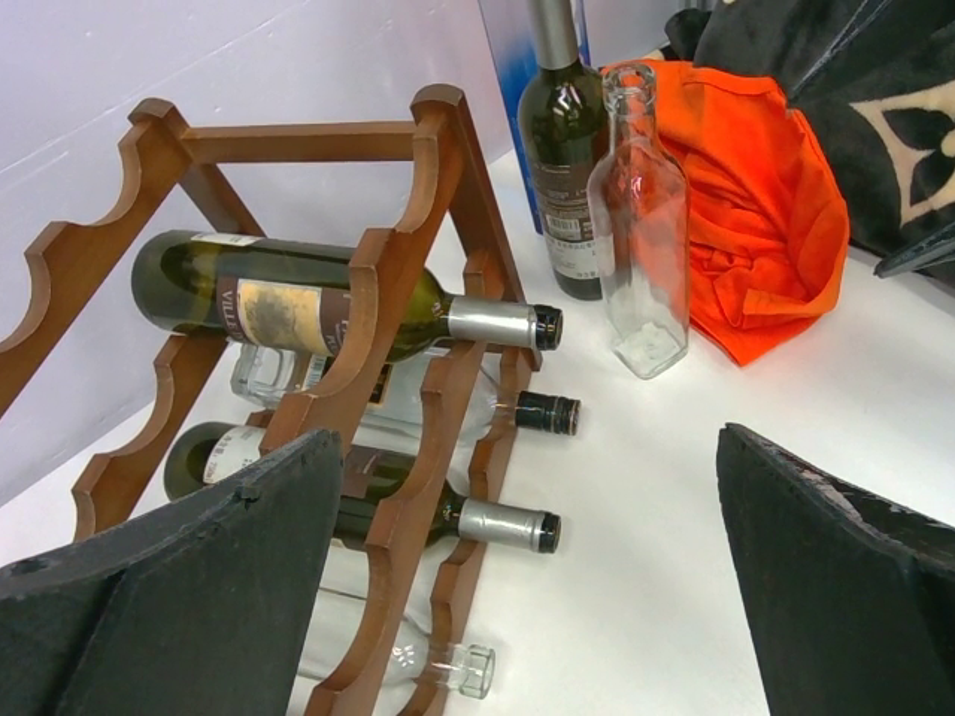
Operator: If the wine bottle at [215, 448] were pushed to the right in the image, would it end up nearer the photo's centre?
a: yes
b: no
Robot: a
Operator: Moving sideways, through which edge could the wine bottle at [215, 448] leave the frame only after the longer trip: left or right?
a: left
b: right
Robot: b
